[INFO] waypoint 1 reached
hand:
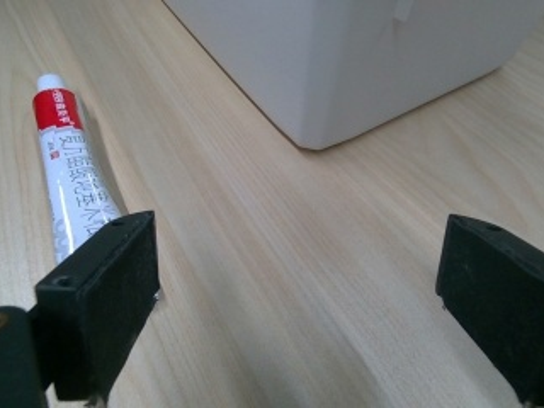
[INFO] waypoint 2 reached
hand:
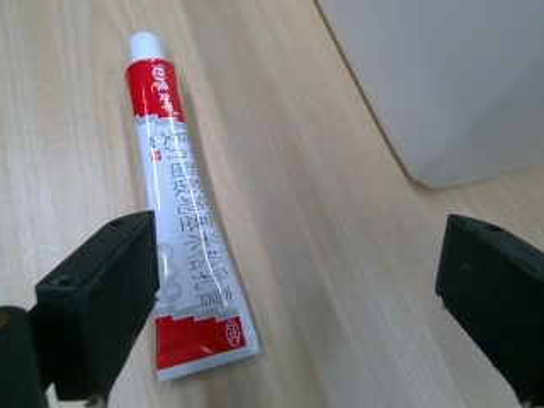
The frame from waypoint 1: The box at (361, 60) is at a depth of 15 cm.
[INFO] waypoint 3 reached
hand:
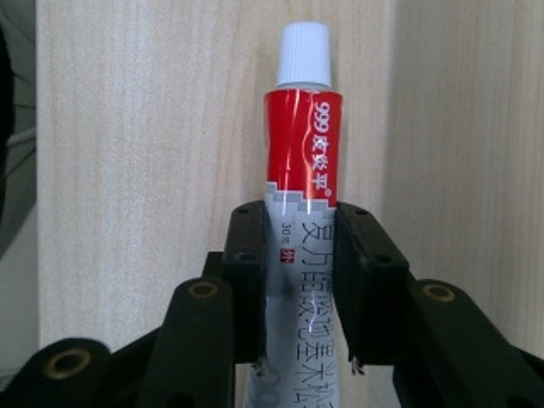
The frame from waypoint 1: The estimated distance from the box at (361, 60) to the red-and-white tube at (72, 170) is 13 cm.
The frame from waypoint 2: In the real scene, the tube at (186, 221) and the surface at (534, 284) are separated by 10 cm, point to point.
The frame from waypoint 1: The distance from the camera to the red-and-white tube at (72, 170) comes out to 15 cm.
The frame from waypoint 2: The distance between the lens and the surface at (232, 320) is 13 cm.
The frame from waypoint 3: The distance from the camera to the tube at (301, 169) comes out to 8 cm.
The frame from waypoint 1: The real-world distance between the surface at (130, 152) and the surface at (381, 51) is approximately 12 cm.
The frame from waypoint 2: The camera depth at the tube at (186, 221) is 13 cm.
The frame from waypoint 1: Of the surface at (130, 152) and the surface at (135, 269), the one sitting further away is the surface at (130, 152).
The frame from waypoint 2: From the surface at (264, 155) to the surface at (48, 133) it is 9 cm.
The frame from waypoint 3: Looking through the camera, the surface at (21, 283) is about 20 cm away.
